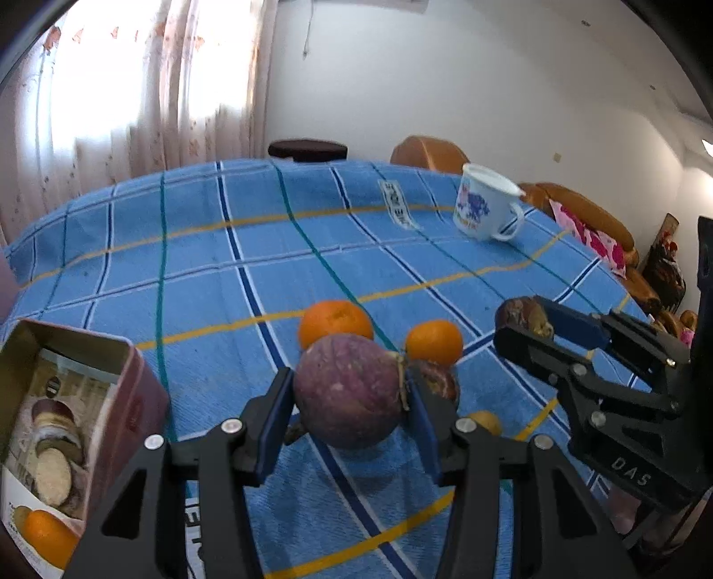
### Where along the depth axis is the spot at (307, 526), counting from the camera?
3.7 in from the camera.

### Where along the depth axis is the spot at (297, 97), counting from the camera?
72.1 in from the camera.

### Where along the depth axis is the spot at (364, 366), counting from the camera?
3.8 in from the camera.

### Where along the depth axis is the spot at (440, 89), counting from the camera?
66.4 in from the camera.

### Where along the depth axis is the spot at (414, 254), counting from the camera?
11.6 in from the camera.

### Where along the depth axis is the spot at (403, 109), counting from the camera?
73.2 in from the camera.

